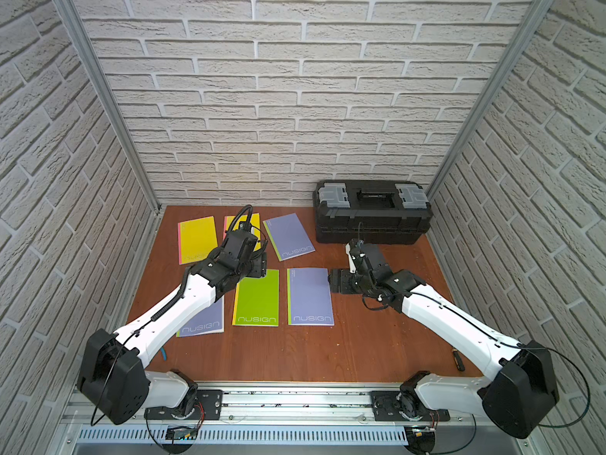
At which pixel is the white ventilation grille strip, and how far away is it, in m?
(275, 435), 0.718 m
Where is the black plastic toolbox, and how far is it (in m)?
(386, 212), 0.981 m
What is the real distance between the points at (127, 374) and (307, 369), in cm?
55.7
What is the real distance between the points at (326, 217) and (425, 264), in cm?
43.0
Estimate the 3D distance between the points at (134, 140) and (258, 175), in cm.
47.4
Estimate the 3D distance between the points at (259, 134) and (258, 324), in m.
0.660
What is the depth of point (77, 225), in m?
0.772
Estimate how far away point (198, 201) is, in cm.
125.7
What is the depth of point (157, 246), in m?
1.105
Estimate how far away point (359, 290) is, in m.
0.698
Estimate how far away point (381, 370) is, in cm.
82.5
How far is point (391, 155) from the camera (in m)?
1.076
